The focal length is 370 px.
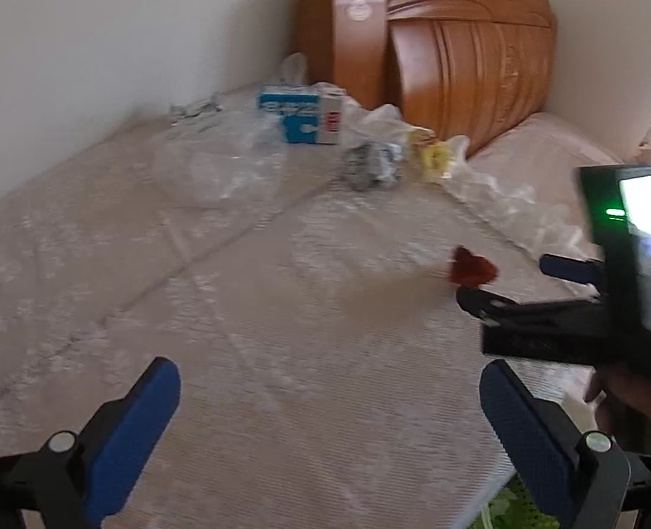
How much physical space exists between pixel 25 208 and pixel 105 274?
19.3cm

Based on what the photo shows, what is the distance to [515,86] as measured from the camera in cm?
101.9

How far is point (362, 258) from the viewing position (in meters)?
0.341

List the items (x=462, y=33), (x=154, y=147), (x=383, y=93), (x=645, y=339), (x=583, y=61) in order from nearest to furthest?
(x=645, y=339)
(x=154, y=147)
(x=383, y=93)
(x=462, y=33)
(x=583, y=61)

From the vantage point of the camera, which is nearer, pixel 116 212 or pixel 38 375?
pixel 38 375

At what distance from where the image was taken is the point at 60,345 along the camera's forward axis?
24.7 cm

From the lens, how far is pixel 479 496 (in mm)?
214

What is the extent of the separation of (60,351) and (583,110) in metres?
2.020

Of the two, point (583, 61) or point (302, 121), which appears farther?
point (583, 61)

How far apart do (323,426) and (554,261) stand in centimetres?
22.7

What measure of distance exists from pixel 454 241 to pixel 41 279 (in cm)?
42.0

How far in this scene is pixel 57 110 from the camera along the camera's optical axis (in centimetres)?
36.6

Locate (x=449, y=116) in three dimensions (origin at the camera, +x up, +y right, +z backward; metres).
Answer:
(0.345, 0.289, -0.787)

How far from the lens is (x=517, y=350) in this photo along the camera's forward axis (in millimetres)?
180

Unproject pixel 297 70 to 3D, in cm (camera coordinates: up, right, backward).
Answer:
(32.0, -4.7, -55.6)

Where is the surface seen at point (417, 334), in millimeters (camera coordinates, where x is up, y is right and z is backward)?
(-57, 75, -295)

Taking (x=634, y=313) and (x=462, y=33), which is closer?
(x=634, y=313)

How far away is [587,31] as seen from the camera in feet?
3.732

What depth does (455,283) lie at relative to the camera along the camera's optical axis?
13.08 inches

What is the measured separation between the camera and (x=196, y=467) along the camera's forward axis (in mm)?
210

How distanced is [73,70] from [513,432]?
547 mm

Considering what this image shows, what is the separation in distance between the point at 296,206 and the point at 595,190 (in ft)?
0.931

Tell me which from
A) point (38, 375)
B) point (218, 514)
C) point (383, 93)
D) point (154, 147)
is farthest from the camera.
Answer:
point (383, 93)
